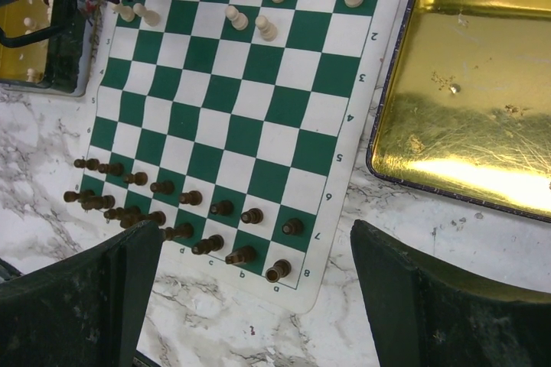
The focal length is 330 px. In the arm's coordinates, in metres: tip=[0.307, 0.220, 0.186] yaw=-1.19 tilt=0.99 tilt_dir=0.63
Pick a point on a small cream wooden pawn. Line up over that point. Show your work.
Small cream wooden pawn: at (267, 28)
Where the gripper would land: (327, 217)
Gap right in the image ≈ -0.047 m
Gap up in the image ≈ 0.179 m
Image right, in the arm's axes = (cos(yaw), sin(yaw)) = (cos(-1.19), sin(-1.19)) = (0.372, -0.928)
Image up, in the arm's axes = (-sin(yaw), cos(yaw)) = (0.928, 0.372)
Move = gap right × image right + gap up × image up = -0.047 × (0.372, -0.928) + 0.179 × (0.928, 0.372) = (0.149, 0.110) m
Target = tip + move = (0.307, 0.220) + (0.149, 0.110) = (0.456, 0.330) m
Length of the move = √(0.149² + 0.110²) = 0.185 m
Already lined up (within 0.02 m)? 0.185 ≥ 0.02, so no
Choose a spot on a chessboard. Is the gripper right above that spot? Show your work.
Chessboard: at (220, 137)
Where the gripper would land: (327, 217)
Gap right in the image ≈ -0.108 m
Gap up in the image ≈ 0.083 m
Image right, in the arm's axes = (cos(yaw), sin(yaw)) = (cos(-1.19), sin(-1.19)) = (0.372, -0.928)
Image up, in the arm's axes = (-sin(yaw), cos(yaw)) = (0.928, 0.372)
Move = gap right × image right + gap up × image up = -0.108 × (0.372, -0.928) + 0.083 × (0.928, 0.372) = (0.037, 0.131) m
Target = tip + move = (0.307, 0.220) + (0.037, 0.131) = (0.344, 0.351) m
Length of the move = √(0.037² + 0.131²) = 0.136 m
Lined up (within 0.02 m)? 0.136 ≥ 0.02, so no
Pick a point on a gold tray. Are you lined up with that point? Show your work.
Gold tray: at (484, 144)
Where the gripper would land: (327, 217)
Gap right in the image ≈ 0.126 m
Gap up in the image ≈ 0.057 m
Image right, in the arm's axes = (cos(yaw), sin(yaw)) = (cos(-1.19), sin(-1.19)) = (0.372, -0.928)
Image up, in the arm's axes = (-sin(yaw), cos(yaw)) = (0.928, 0.372)
Move = gap right × image right + gap up × image up = 0.126 × (0.372, -0.928) + 0.057 × (0.928, 0.372) = (0.100, -0.096) m
Target = tip + move = (0.307, 0.220) + (0.100, -0.096) = (0.407, 0.124) m
Length of the move = √(0.100² + (-0.096)²) = 0.139 m
Lined up (within 0.02 m)? 0.139 ≥ 0.02, so no
